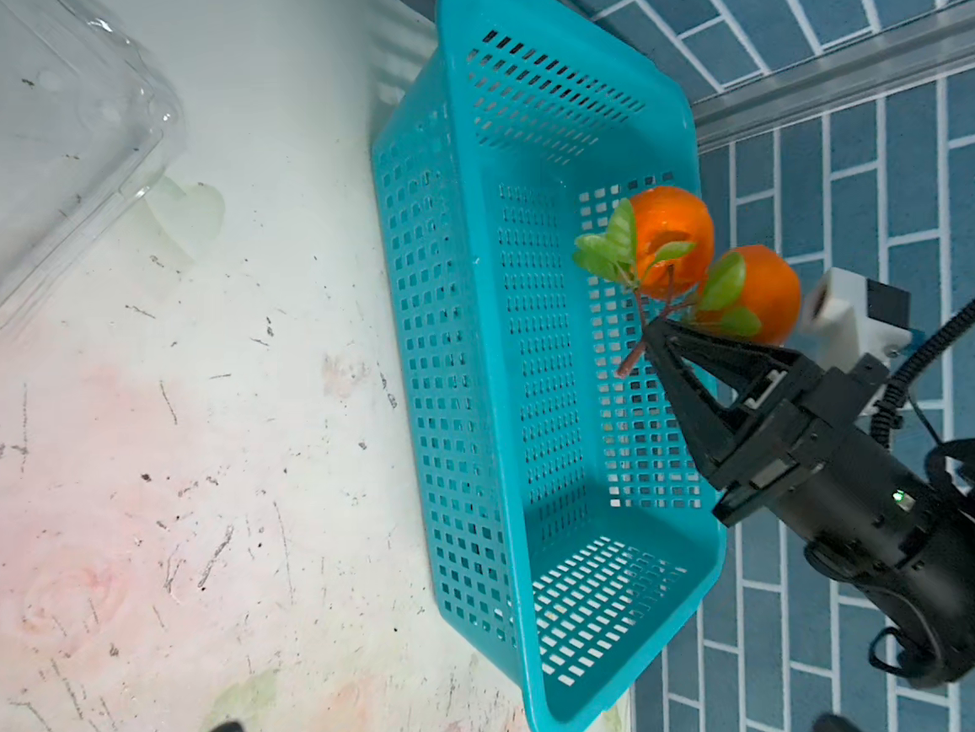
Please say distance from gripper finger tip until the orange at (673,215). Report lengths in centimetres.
It's 29.1cm.
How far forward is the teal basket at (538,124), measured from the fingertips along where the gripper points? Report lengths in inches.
About 14.2in, forward only.
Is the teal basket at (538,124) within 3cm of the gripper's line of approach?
nope
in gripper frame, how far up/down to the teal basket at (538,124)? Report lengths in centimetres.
The gripper should go 7.3cm up.
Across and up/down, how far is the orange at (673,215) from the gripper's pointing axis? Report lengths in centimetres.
Move the gripper 8.4cm right and 3.1cm up.
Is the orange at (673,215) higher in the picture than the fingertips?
Yep.
